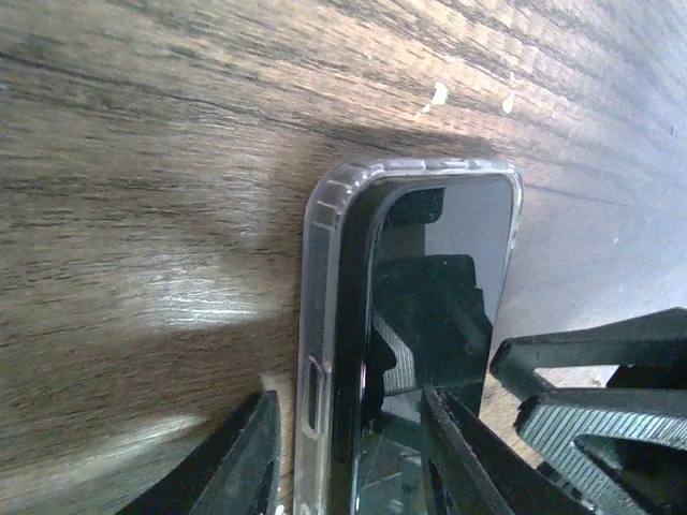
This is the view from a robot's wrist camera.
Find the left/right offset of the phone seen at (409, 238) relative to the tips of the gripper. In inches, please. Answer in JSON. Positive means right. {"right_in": 0.5}
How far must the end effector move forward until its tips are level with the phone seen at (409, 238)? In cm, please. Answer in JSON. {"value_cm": 0.9}
